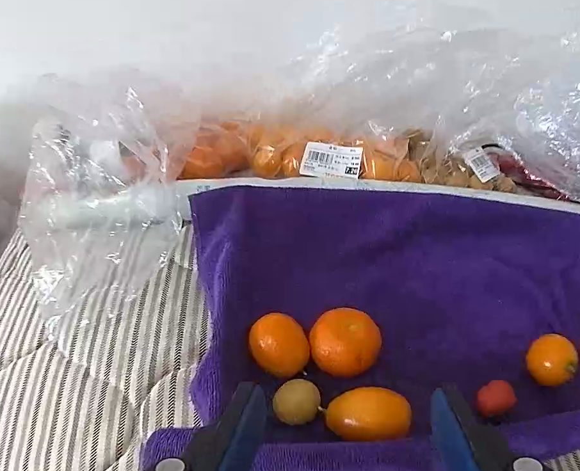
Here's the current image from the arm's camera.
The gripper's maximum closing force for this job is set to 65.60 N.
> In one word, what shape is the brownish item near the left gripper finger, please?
Round
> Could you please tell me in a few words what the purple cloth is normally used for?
Drying things
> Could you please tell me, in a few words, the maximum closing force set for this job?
65.60 N
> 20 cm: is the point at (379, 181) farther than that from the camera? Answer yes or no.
Yes
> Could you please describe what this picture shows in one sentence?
Several orange fruits, a brownish round one and a small red one lie on a purple towel over striped bedding, with clear plastic bags of produce behind them and dark gripper fingers at the bottom edge.
